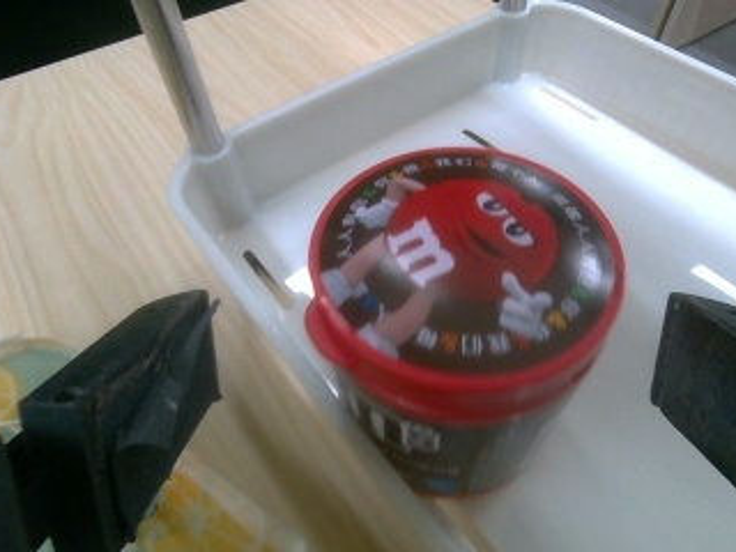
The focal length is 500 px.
1. Find which of the point at x=279, y=83 and the point at x=281, y=311 lies farther from the camera.
the point at x=279, y=83
2. Could you work out the distance between the point at x=557, y=104 and the point at x=279, y=83? I need it in mm.
roughly 171 mm
3. I'd like the distance from the camera to the point at x=274, y=440. I need it in mm.
roughly 196 mm
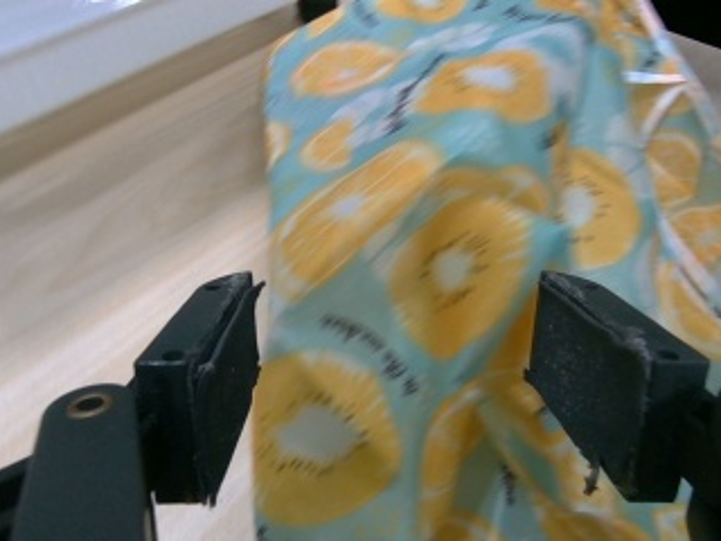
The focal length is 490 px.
4. Find which of the point at x=145, y=55 and the point at x=393, y=364 lies farther from the camera.
the point at x=145, y=55
5. Could you work out the distance between the point at x=161, y=278 and the point at x=145, y=55? I need it in mm.
roughly 141 mm
6. I'd like the distance from the camera to the point at x=161, y=278. I need it in mm.
roughly 227 mm
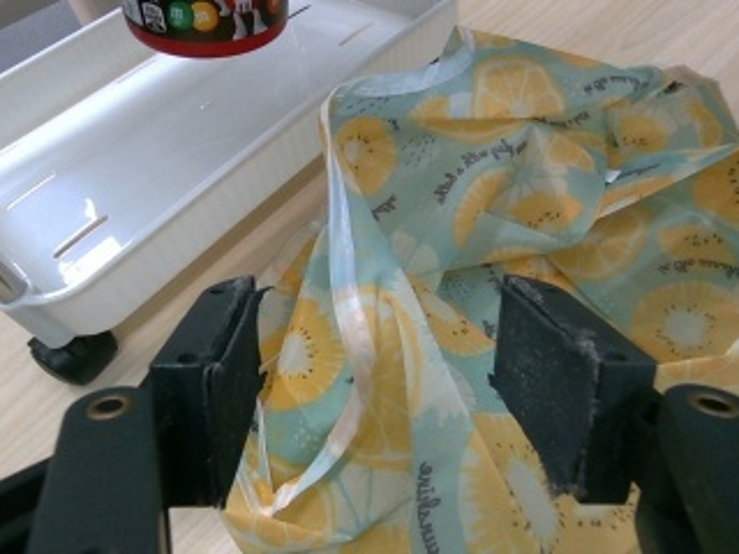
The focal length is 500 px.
7. Find which of the point at x=56, y=331 and the point at x=144, y=181 lies farther from the camera.
the point at x=144, y=181
8. Could you work out the distance between the point at x=594, y=236 and the point at x=144, y=181? I need it in mm.
roughly 263 mm
9. I'd like the distance from the camera to the point at x=125, y=128. I need it in mm.
roughly 341 mm
